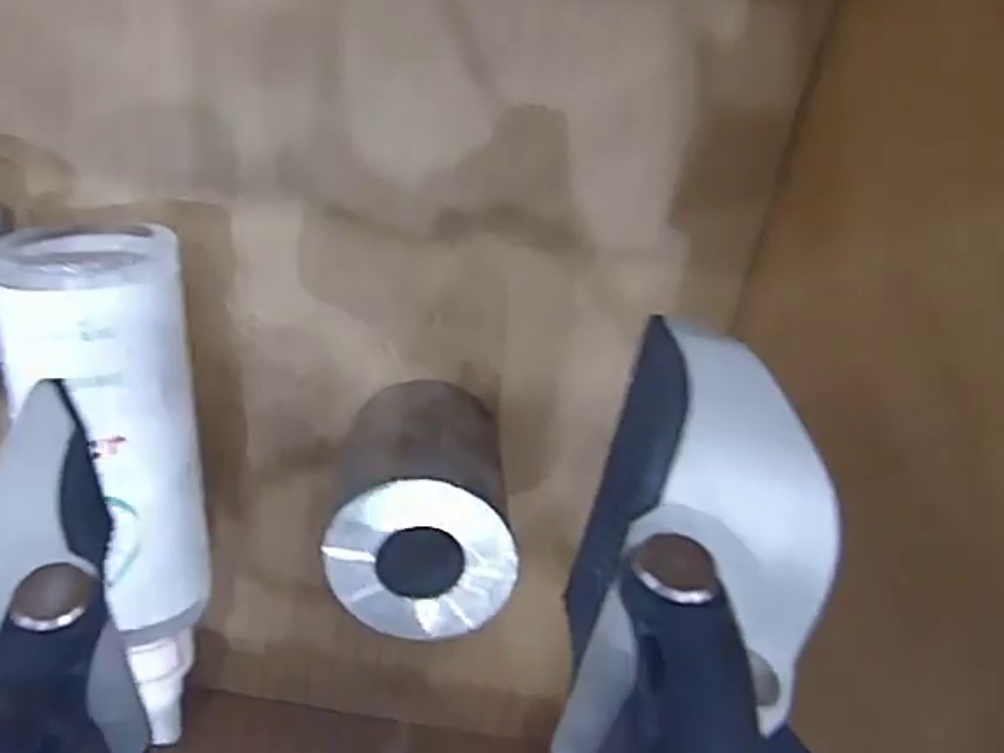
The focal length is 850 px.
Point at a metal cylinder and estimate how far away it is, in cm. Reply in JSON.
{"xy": [422, 556], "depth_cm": 16.5}
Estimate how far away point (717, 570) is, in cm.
8.5
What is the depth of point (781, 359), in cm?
17.9
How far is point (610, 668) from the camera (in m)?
0.082
